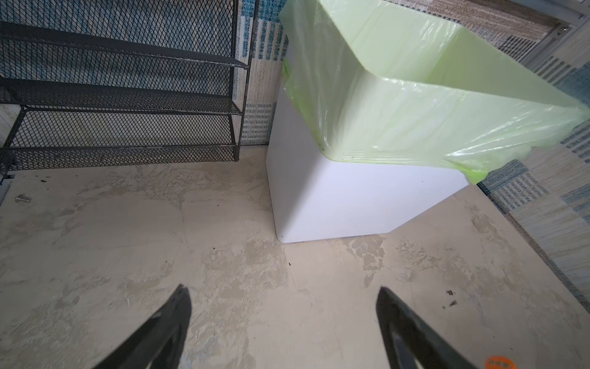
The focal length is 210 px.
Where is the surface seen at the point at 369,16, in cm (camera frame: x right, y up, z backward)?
(12.4, 21.8, -29.6)

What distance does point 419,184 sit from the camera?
0.275 metres

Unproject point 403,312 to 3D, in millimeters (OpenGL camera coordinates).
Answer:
(44, -46, -75)

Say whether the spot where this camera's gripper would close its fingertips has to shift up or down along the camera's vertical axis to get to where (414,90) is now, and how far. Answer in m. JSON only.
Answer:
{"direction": "up", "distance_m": 0.110}

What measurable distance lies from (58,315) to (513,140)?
579 mm

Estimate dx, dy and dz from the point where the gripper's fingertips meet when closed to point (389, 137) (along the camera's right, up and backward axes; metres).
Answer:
(0.096, 0.085, -0.091)

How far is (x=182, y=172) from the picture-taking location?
16.82 inches

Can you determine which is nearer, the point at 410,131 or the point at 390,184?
the point at 410,131

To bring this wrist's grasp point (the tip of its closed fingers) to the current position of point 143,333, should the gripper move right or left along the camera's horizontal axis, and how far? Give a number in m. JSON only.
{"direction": "left", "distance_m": 0.045}

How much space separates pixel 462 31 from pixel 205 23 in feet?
1.334

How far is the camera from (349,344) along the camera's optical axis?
0.324 metres

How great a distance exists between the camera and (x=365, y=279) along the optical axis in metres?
0.389

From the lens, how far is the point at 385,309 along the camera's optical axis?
8.7 centimetres

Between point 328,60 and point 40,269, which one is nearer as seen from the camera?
point 328,60

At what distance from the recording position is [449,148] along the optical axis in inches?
8.50

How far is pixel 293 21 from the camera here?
239 mm

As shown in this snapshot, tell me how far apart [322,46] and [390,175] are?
0.151 m

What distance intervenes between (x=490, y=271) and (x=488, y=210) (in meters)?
0.202

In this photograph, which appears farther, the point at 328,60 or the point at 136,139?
the point at 136,139

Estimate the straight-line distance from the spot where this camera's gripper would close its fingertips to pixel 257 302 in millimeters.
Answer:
271

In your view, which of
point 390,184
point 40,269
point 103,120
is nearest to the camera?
point 390,184

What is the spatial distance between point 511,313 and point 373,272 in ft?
1.005

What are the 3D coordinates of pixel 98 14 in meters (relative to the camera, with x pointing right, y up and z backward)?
(-0.251, 0.208, -0.279)

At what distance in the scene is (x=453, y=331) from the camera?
37.4cm

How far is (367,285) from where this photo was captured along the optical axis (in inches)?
15.13

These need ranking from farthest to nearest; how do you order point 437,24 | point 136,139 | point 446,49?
point 136,139 > point 446,49 > point 437,24

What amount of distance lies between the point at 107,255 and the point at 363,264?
0.438 metres
